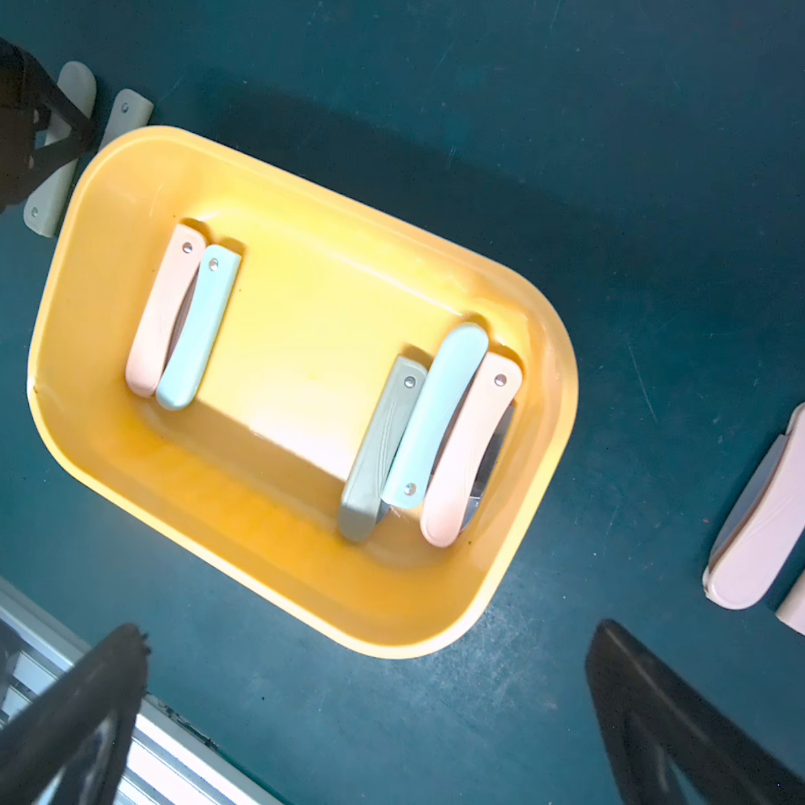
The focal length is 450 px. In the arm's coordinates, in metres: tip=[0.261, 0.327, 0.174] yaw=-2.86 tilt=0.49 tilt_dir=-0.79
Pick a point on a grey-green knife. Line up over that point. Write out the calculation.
Grey-green knife: at (380, 453)
Spot straight below the gripper: (421, 489)
Gap right in the picture ≈ -0.023 m
Gap up in the picture ≈ 0.017 m
Picture right, in the arm's axes = (cos(yaw), sin(yaw)) = (cos(-2.86), sin(-2.86)) = (-0.961, -0.278)
Picture up, in the arm's axes = (-sin(yaw), cos(yaw)) = (0.278, -0.961)
Move = gap right × picture right + gap up × picture up = -0.023 × (-0.961, -0.278) + 0.017 × (0.278, -0.961) = (0.027, -0.010) m
New position = tip + move = (0.261, 0.327) + (0.027, -0.010) = (0.288, 0.317) m
Length of the move = √(0.027² + (-0.010)²) = 0.029 m
Already lined up (within 0.02 m)? 0.029 ≥ 0.02, so no
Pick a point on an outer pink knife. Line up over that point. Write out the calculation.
Outer pink knife: at (779, 511)
Spot straight below the gripper: (421, 489)
Gap right in the picture ≈ 0.162 m
Gap up in the picture ≈ -0.001 m
Picture right, in the arm's axes = (cos(yaw), sin(yaw)) = (cos(-2.86), sin(-2.86)) = (-0.961, -0.278)
Picture up, in the arm's axes = (-sin(yaw), cos(yaw)) = (0.278, -0.961)
Move = gap right × picture right + gap up × picture up = 0.162 × (-0.961, -0.278) + (-0.001) × (0.278, -0.961) = (-0.156, -0.044) m
New position = tip + move = (0.261, 0.327) + (-0.156, -0.044) = (0.105, 0.283) m
Length of the move = √((-0.156)² + (-0.044)²) = 0.162 m
Already lined up (within 0.02 m)? 0.162 ≥ 0.02, so no
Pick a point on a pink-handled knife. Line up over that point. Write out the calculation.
Pink-handled knife: at (162, 320)
Spot straight below the gripper: (421, 489)
Gap right in the picture ≈ -0.155 m
Gap up in the picture ≈ 0.086 m
Picture right, in the arm's axes = (cos(yaw), sin(yaw)) = (cos(-2.86), sin(-2.86)) = (-0.961, -0.278)
Picture up, in the arm's axes = (-sin(yaw), cos(yaw)) = (0.278, -0.961)
Move = gap right × picture right + gap up × picture up = -0.155 × (-0.961, -0.278) + 0.086 × (0.278, -0.961) = (0.173, -0.040) m
New position = tip + move = (0.261, 0.327) + (0.173, -0.040) = (0.434, 0.287) m
Length of the move = √(0.173² + (-0.040)²) = 0.178 m
Already lined up (within 0.02 m)? 0.178 ≥ 0.02, so no
